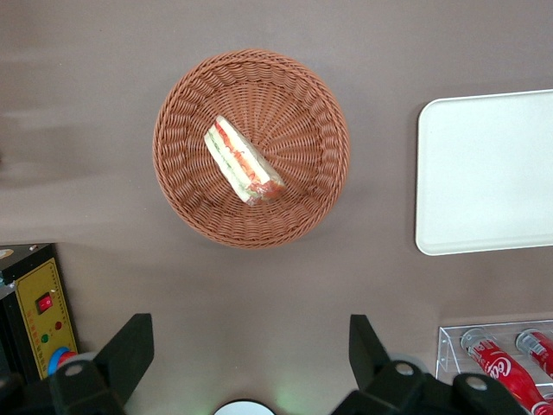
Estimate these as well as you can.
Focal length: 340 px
Range to the tray near [487, 173] in inches? about 22.2 inches
Hey, which is nearer the camera, the yellow panel near [41, 316] or the sandwich near [243, 161]? the sandwich
Report the depth value at point [309, 56]. Report lengths in inches. about 20.3 inches
what depth is the basket near [186, 104] at
Report lengths in inches. about 19.7 inches
Measure how far the sandwich near [243, 161] and the basket near [186, 104] are from each other. Report lengths in inches. about 5.4 inches
Work out how far point [246, 368] is from the camera's viewpoint. Report lengths in inches. about 26.2 inches
ok so point [73, 256] and point [30, 389], which one is further away from the camera in this shot point [73, 256]
